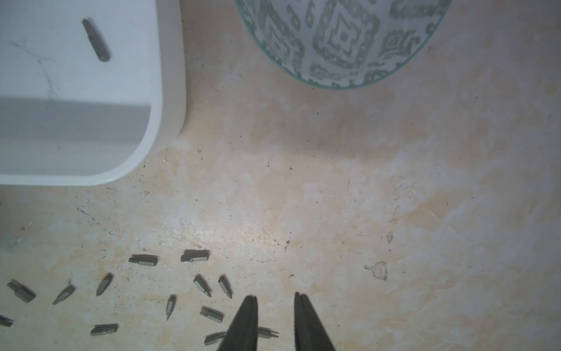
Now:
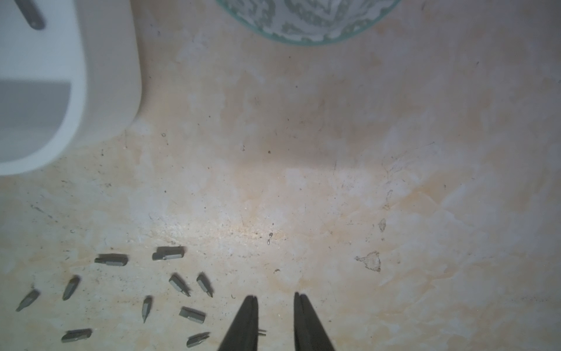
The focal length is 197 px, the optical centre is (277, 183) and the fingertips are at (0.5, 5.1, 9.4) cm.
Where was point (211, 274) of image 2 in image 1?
[231, 276]
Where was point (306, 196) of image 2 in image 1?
[322, 209]
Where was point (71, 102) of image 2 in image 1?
[149, 125]
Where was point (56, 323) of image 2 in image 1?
[86, 318]
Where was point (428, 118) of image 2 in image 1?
[433, 144]
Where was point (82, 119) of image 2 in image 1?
[155, 139]
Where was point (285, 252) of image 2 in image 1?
[300, 259]
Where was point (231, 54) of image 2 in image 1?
[263, 85]
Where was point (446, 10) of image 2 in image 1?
[449, 54]
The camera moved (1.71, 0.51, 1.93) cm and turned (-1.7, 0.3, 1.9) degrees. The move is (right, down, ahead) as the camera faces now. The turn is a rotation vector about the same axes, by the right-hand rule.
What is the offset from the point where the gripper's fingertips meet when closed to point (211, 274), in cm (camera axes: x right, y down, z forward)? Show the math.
In image 1: (231, 276)
Lens distortion: small
With the camera's turn undone = (231, 276) rotated by (1.7, -0.3, -1.9) degrees = (234, 271)
Disparity in x = 234 - 211 = 23 px
Pixels from centre = 234 - 277 = -43 px
Depth = (focal length * move right - pixels from centre * move ahead) / disparity = (197 * 1.71 - (-43) * 1.93) / 23 = (336.87 - (-82.99)) / 23 = 419.86 / 23 = 18.3 cm
Right of the camera: about -6.1 cm
Down from the camera: about 7.8 cm
From the fingertips = (right, down, depth) - fingertips = (-6.1, 7.8, 18.3) - (0.5, 5.1, 9.4) = (-6.6, 2.7, 8.9) cm
Is that point where the fingertips would close? no
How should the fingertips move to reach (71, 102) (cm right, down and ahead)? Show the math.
In image 1: (149, 125)
Lens distortion: small
With the camera's turn undone = (149, 125) rotated by (1.7, -0.3, -1.9) degrees = (144, 123)
Disparity in x = 144 - 71 = 73 px
Pixels from centre = 144 - 277 = -133 px
Depth = (focal length * move right - pixels from centre * move ahead) / disparity = (197 * 1.71 - (-133) * 1.93) / 73 = (336.87 - (-256.69)) / 73 = 593.56 / 73 = 8.1 cm
Right of the camera = (x - centre x) * depth / focal length = (71 - 277) * 8.1 / 197 = -8.5 cm
Down from the camera = (y - centre y) * depth / focal length = (102 - 183) * 8.1 / 197 = -3.3 cm
From the fingertips = (right, down, depth) - fingertips = (-8.5, -3.3, 8.1) - (0.5, 5.1, 9.4) = (-9.0, -8.4, -1.3) cm
Is that point where the fingertips would close? no
